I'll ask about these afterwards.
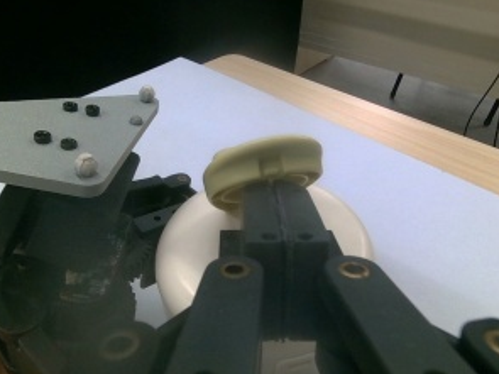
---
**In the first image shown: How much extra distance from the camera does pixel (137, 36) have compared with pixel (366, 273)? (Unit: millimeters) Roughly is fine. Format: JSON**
{"estimate_mm": 844}

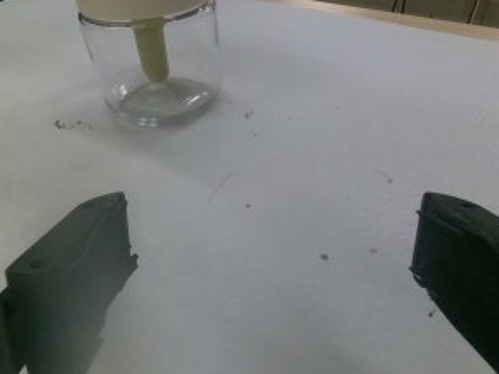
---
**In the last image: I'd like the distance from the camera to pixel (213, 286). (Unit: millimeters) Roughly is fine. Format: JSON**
{"estimate_mm": 153}

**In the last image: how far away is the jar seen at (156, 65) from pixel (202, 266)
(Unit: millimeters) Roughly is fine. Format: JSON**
{"estimate_mm": 126}

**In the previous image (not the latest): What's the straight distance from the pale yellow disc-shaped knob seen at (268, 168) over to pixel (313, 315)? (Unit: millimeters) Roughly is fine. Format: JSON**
{"estimate_mm": 42}

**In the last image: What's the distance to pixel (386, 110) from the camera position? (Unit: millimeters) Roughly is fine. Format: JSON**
{"estimate_mm": 250}

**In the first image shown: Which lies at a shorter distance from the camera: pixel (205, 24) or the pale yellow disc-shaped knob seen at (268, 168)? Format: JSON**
{"estimate": "pale yellow disc-shaped knob seen at (268, 168)"}

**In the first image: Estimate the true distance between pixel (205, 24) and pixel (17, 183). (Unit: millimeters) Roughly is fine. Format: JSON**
{"estimate_mm": 1089}

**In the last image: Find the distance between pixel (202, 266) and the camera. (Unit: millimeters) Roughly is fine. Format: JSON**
{"estimate_mm": 161}

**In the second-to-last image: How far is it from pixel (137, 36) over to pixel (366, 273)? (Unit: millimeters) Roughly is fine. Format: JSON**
{"estimate_mm": 980}

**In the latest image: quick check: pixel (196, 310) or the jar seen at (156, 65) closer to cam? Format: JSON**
{"estimate": "pixel (196, 310)"}

